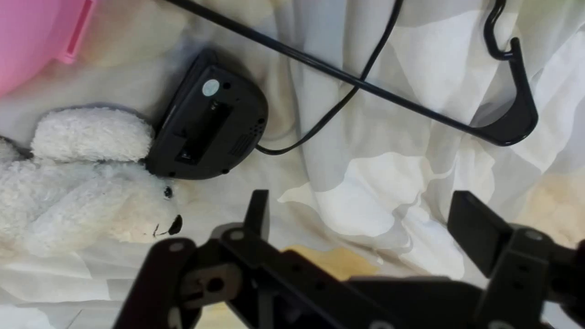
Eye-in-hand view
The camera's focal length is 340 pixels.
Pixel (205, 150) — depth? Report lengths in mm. 246 mm.
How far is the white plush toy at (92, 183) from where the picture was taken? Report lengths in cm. 21.6 cm.
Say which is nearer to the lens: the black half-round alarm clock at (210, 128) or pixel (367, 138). The black half-round alarm clock at (210, 128).
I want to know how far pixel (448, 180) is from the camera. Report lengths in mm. 350 mm.
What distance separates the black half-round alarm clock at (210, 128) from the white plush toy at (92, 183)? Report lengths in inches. 3.3 in.
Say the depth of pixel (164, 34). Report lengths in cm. 21.4 cm.
